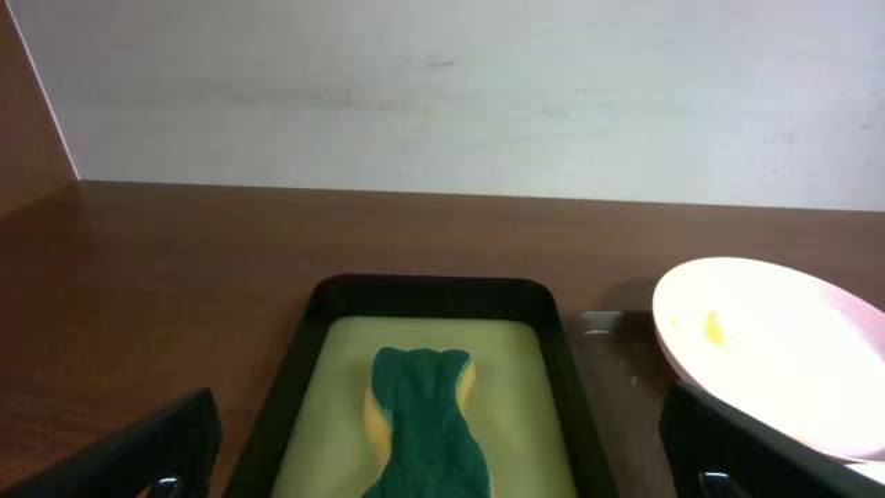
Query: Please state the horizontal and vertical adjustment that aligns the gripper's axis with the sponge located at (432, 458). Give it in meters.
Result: left by 0.005, then down by 0.133
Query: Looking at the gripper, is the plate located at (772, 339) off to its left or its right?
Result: right
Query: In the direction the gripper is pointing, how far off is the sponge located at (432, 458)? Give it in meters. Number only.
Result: 0.095
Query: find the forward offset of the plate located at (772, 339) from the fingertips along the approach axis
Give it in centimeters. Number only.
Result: 22.5
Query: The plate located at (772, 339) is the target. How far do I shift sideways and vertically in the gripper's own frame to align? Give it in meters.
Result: right by 0.270, then down by 0.154
